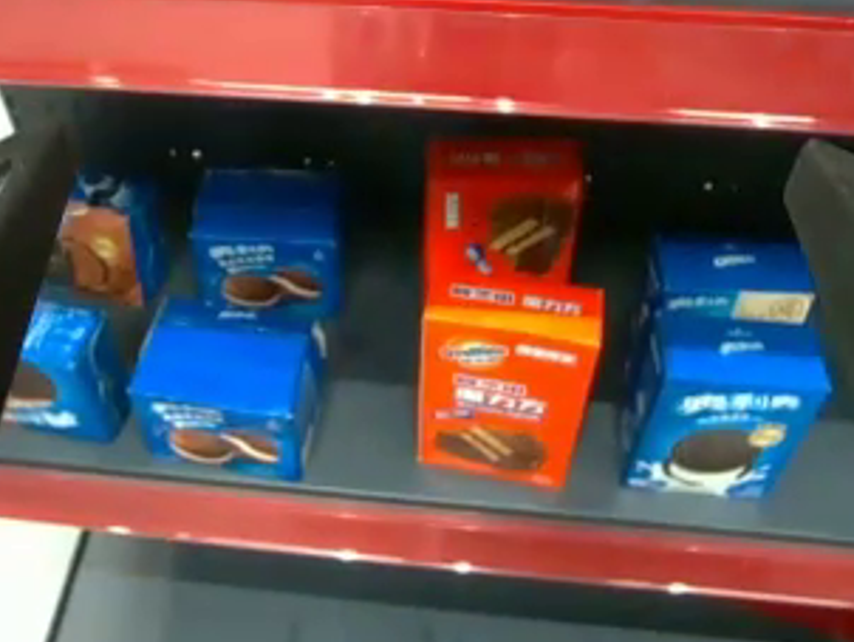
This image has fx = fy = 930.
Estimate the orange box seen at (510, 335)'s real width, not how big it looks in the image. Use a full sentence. The width across the orange box seen at (510, 335) works out to 11.4 cm.
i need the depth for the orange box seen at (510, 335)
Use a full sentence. Seen from the camera, the orange box seen at (510, 335) lies at a depth of 61.4 cm.
